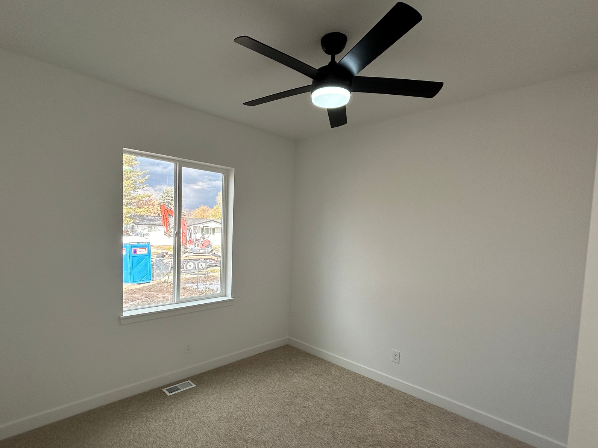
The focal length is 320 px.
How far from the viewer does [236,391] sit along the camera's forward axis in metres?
2.78

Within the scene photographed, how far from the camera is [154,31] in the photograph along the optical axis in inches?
73.3

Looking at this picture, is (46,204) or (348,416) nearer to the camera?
(46,204)

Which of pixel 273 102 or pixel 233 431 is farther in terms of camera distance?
pixel 273 102

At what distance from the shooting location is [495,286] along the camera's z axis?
2684 mm

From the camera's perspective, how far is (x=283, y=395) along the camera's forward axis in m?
2.79

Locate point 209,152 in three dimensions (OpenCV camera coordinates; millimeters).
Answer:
(-910, -698, 3207)

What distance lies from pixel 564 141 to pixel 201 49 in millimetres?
2494

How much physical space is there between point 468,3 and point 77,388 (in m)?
3.47

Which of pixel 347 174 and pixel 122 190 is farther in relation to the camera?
pixel 347 174

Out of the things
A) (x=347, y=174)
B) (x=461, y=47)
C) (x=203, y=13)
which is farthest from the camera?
(x=347, y=174)

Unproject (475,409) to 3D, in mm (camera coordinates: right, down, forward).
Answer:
(1417, 1513, 2679)

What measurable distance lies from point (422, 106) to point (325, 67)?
5.08 ft

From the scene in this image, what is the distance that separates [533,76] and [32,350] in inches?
156

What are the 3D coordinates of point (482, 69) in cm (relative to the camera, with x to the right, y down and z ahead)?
(119, -101, 237)

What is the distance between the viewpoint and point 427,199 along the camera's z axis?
306 cm

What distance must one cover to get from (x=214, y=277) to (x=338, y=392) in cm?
169

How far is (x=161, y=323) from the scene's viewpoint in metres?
2.80

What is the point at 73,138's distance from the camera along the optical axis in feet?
7.49

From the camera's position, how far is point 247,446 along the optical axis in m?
2.09

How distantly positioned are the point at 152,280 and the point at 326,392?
193cm

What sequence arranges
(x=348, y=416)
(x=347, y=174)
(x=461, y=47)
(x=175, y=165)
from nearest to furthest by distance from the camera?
(x=461, y=47) < (x=348, y=416) < (x=175, y=165) < (x=347, y=174)

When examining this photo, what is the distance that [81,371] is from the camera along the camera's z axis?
229cm
